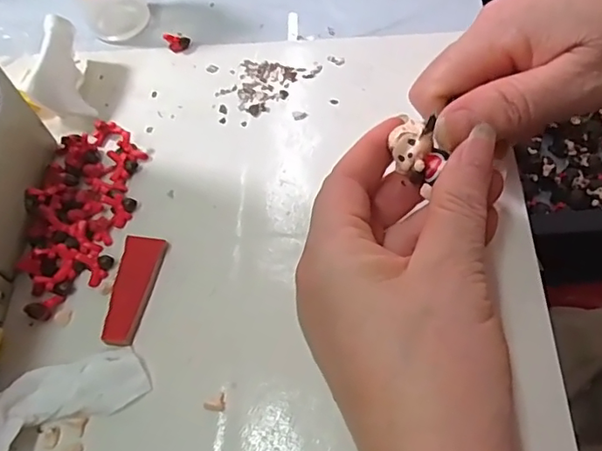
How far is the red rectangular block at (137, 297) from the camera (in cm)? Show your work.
Edges: (148, 237), (117, 347)
True span ≈ 5.0 cm
Apparent span = sqrt((148 - 117)^2 + (347 - 237)^2) = 114 px
Focal length ≈ 550 px
Distance = focal length * true span / apparent span = 550 * 5.0 / 114 = 24.1 cm
